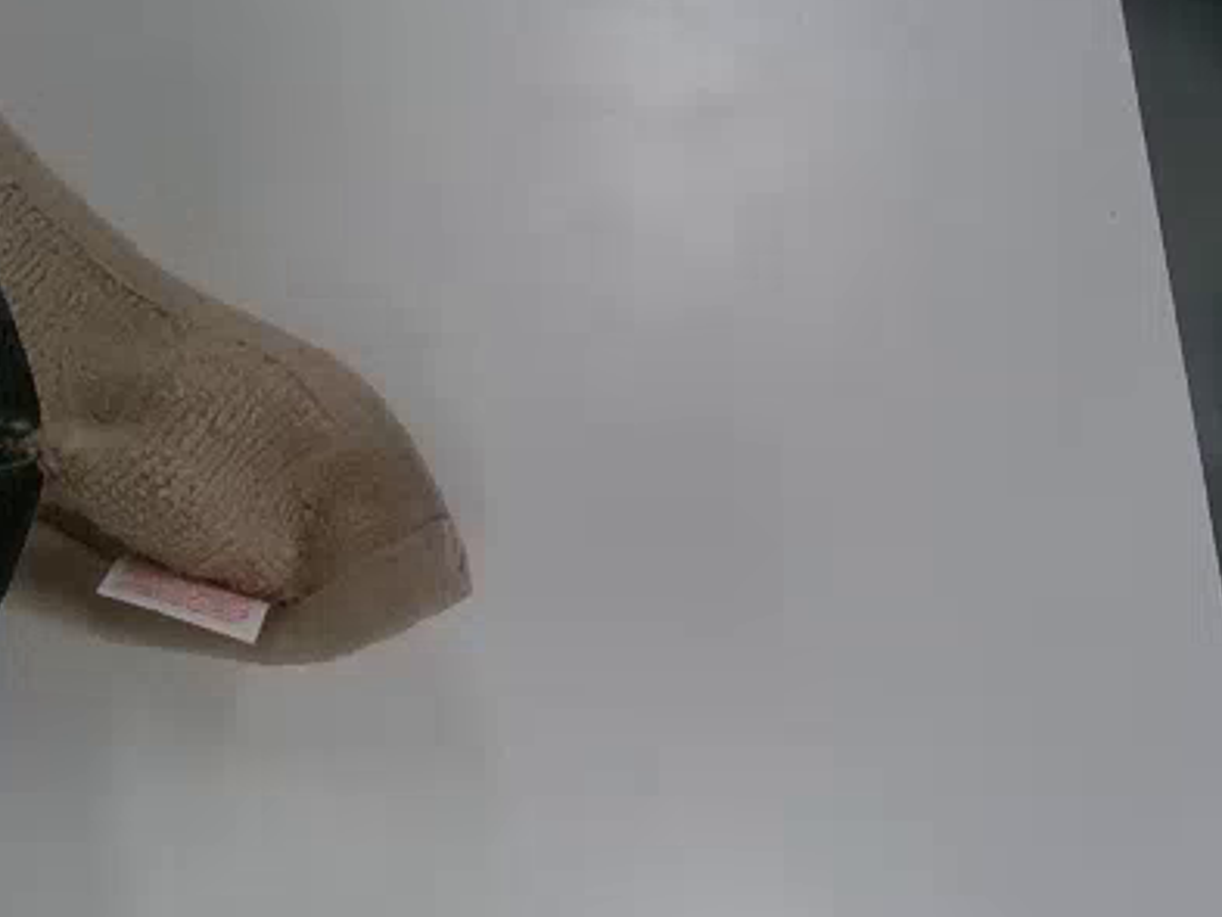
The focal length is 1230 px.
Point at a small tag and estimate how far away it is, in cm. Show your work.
Pixel: (181, 598)
Edge pixels: (103, 573), (262, 625)
Size in the image = sqrt((262 - 103)**2 + (625 - 573)**2) = 167 px
Actual size ~ 3.1 cm
Distance from the camera = focal length * actual size / size in the image = 1230 * 3.1 / 167 = 22.8 cm
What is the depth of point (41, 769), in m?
0.210
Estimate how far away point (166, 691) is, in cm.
22.2
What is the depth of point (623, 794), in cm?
25.2
